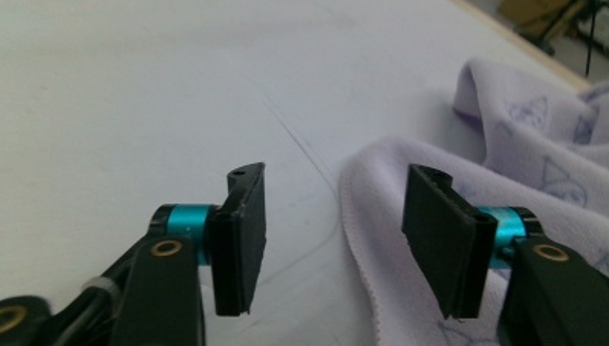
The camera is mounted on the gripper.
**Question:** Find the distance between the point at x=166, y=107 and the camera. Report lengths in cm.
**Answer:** It's 18 centimeters away.

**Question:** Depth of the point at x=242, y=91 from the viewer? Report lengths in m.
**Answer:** About 0.20 meters.

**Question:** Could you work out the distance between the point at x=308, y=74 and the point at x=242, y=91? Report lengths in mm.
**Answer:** That's roughly 54 millimeters.

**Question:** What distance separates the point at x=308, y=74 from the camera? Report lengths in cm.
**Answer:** The point at x=308, y=74 sits about 23 centimeters away.

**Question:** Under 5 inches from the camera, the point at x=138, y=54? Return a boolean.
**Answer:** False

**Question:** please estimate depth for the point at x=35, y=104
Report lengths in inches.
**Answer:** 6 inches from the camera.

